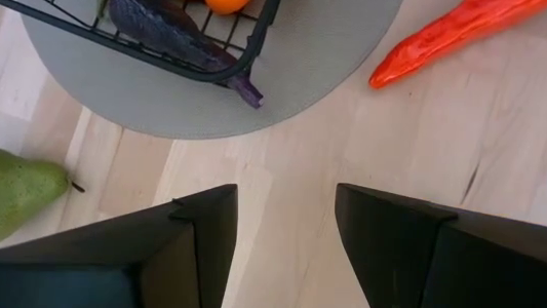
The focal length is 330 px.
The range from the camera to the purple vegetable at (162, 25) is 259 mm.
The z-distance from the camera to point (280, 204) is 292 mm.
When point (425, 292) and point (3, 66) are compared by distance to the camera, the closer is point (425, 292).
